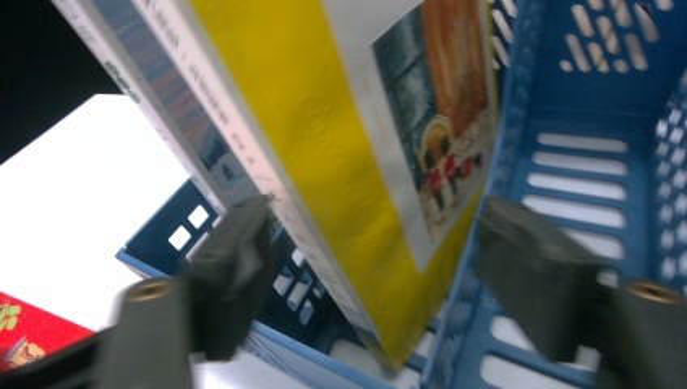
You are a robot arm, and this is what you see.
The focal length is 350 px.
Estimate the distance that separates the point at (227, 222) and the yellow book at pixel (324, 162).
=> 2.0 inches
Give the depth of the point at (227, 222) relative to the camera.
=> 3.4 inches
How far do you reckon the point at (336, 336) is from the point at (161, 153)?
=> 12.6 inches
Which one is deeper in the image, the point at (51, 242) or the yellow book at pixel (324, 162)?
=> The point at (51, 242)
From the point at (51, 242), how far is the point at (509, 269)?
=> 17.1 inches
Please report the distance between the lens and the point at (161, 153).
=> 16.4 inches
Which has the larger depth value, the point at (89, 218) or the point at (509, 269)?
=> The point at (89, 218)
